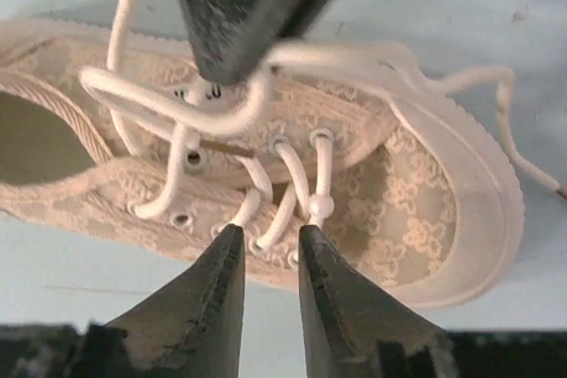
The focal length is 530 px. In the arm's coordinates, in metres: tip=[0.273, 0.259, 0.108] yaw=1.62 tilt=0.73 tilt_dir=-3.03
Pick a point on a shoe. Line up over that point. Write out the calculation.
Shoe: pixel (90, 134)
Going straight down, the gripper lands at: (277, 202)
Offset right in the picture: about -0.062 m
Offset up in the picture: about 0.027 m
Picture right, in the arm's axes = (cos(yaw), sin(yaw)) = (cos(1.62), sin(1.62)) = (-0.049, 0.999)
Picture up, in the arm's axes = (-sin(yaw), cos(yaw)) = (-0.999, -0.049)
Move = offset right * picture right + offset up * picture up = -0.062 * (-0.049, 0.999) + 0.027 * (-0.999, -0.049) = (-0.024, -0.063) m
New position = tip + move = (0.273, 0.259) + (-0.024, -0.063) = (0.249, 0.196) m
Length of the move = sqrt((-0.024)^2 + (-0.063)^2) = 0.067 m
Lined up to begin with (within 0.02 m)? 0.067 >= 0.02, so no
